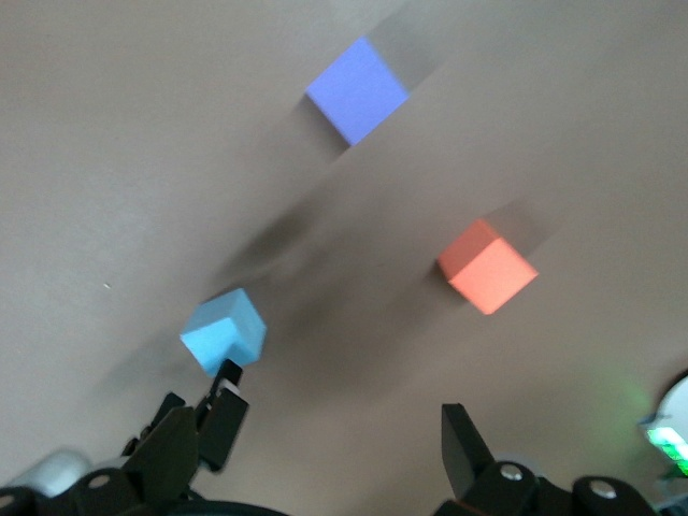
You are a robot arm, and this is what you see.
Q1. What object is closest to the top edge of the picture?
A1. A blue-violet cube

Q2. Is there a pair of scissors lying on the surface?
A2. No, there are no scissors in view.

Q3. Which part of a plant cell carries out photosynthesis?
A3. The chloroplast

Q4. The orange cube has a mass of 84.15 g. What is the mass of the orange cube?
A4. The orange cube has a mass of 84.15 g.

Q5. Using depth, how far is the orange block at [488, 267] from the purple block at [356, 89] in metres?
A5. 0.205

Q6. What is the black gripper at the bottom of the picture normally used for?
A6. It is used for grasping and moving objects.

